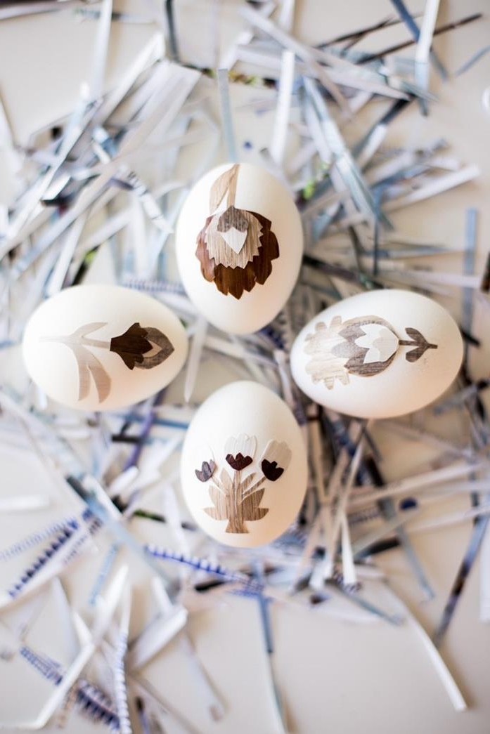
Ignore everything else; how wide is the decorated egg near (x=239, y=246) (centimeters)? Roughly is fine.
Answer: 4 cm
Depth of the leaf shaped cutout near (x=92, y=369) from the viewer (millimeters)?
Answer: 249 mm
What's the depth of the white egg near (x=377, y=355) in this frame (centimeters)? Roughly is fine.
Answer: 25 cm
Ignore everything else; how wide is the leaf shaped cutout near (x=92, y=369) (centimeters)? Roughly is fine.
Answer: 1 cm
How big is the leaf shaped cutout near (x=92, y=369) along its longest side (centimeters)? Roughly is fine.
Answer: 2 cm
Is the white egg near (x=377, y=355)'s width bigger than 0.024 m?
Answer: yes
